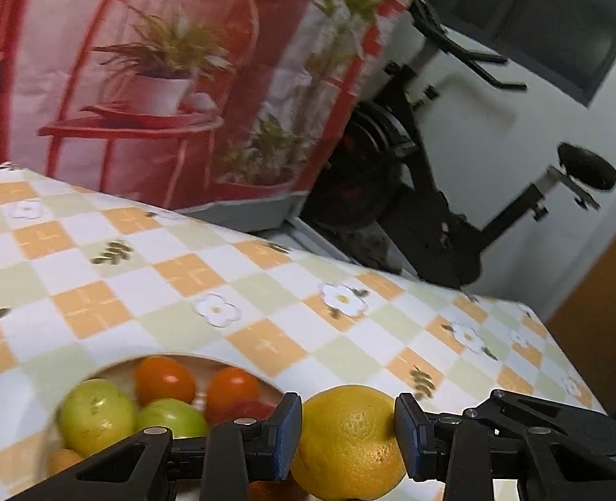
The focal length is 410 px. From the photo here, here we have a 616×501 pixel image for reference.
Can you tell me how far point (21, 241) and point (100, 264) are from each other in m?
0.091

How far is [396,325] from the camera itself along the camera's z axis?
0.454m

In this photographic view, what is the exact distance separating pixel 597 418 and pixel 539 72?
151.7 centimetres

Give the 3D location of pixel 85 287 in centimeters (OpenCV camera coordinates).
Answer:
(-19.4, 2.6, 31.7)

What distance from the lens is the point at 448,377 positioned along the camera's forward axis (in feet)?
1.339

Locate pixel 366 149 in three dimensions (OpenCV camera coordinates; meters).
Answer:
(0.195, -0.347, 1.364)

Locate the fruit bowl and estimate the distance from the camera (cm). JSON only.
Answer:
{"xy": [124, 364], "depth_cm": 24.2}

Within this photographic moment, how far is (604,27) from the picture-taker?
110.0 cm

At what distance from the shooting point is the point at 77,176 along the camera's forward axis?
72.1cm

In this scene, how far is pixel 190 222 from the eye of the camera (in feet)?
1.547

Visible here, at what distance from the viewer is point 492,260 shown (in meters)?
1.457

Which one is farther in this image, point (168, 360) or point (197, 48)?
point (197, 48)

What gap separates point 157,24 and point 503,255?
135.8 cm

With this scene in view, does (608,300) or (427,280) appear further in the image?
(427,280)

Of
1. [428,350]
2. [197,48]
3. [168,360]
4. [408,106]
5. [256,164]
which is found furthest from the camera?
[408,106]

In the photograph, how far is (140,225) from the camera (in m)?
0.424

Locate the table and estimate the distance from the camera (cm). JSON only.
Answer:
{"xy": [80, 315], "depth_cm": 29.2}

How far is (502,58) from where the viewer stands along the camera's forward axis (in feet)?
2.981

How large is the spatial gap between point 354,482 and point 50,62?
72.5 cm
